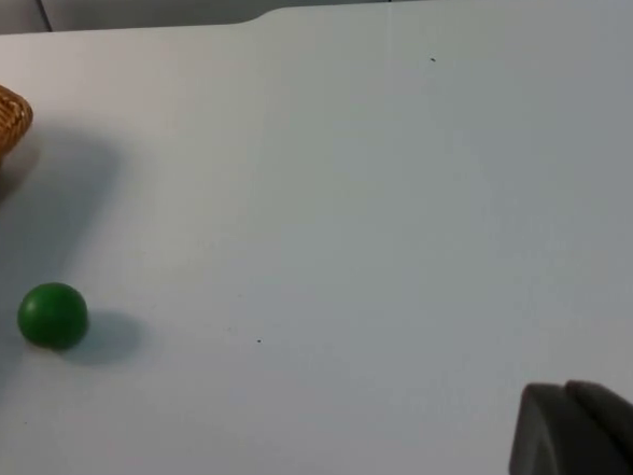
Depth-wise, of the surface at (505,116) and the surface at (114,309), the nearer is the surface at (114,309).
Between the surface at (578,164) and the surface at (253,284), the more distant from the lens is the surface at (578,164).
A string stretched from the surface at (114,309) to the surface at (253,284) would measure 102 mm.
